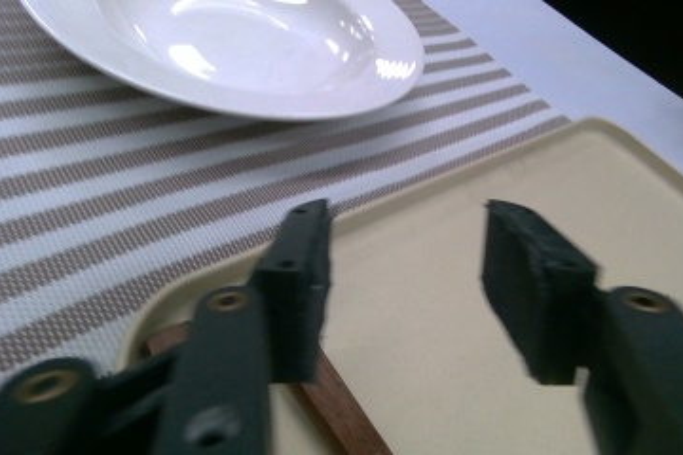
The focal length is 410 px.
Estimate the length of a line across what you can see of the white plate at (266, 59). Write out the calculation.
Real size ~ 17.0 cm
Edges: (84, 59), (422, 59)
Size in pixels = 422 - 84 = 338 px
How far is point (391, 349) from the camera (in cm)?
15.9
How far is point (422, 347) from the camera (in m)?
0.164
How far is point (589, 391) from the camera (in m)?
0.072
